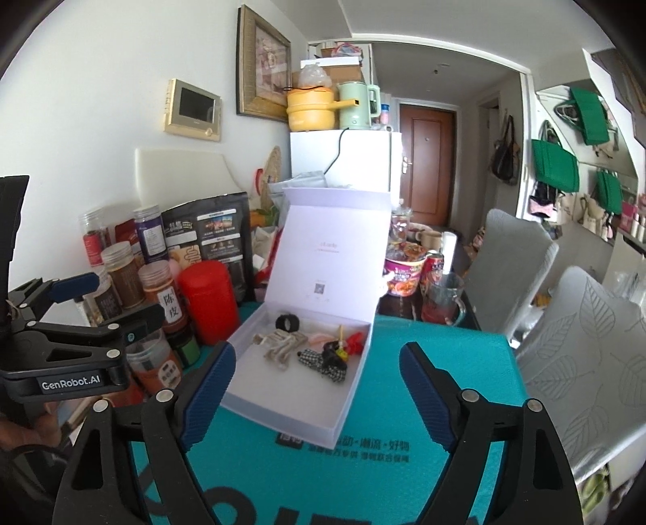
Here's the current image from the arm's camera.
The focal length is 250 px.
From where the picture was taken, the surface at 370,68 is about 121.2 cm away.
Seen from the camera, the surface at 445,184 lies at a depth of 334.0 cm.
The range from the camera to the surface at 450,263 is 68.1 cm.
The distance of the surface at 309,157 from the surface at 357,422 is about 103.6 cm.
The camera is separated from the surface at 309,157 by 102.8 cm.
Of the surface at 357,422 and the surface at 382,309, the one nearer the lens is the surface at 357,422.
